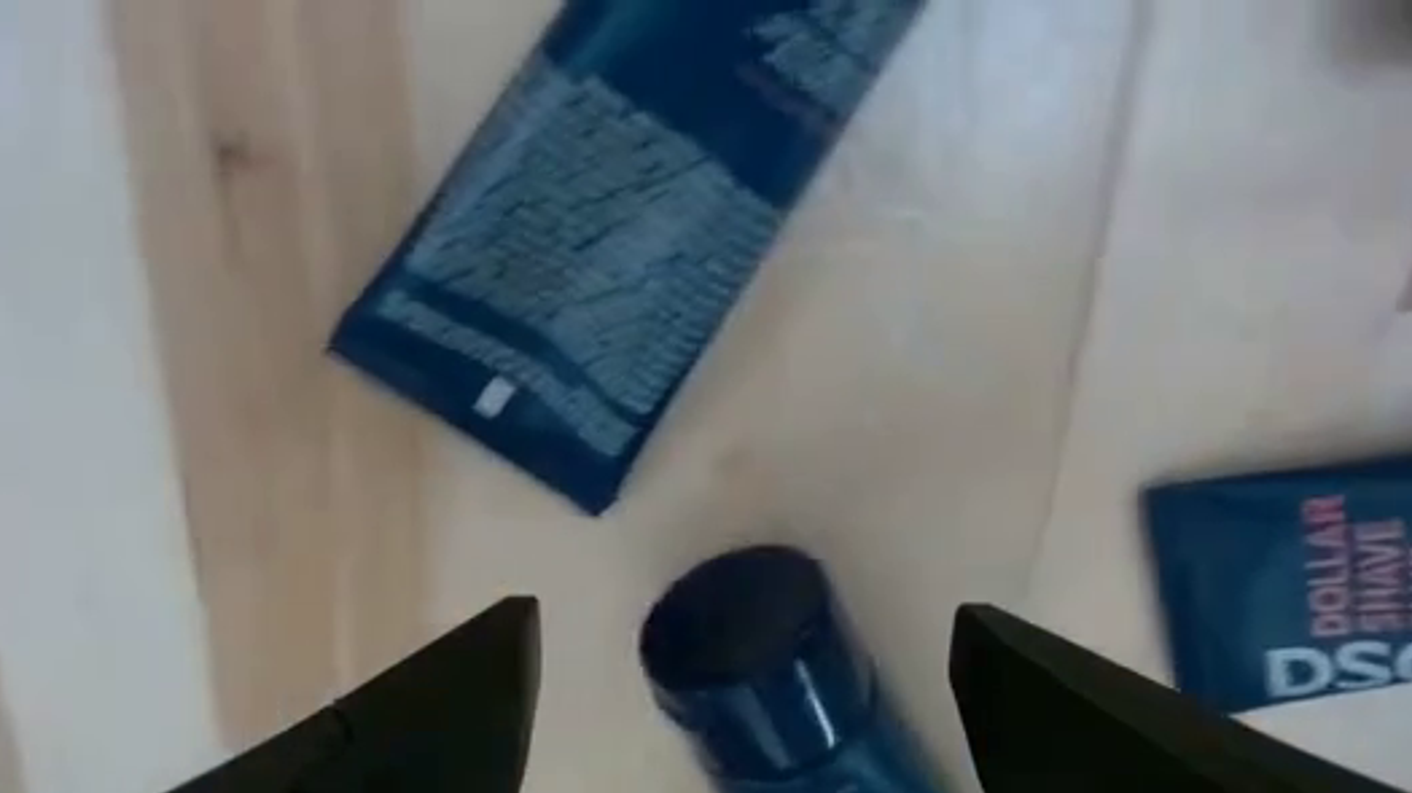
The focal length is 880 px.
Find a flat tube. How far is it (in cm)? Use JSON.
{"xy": [609, 229], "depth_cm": 10.6}
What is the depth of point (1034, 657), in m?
0.086
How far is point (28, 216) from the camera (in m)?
0.119
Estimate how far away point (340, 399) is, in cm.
12.8
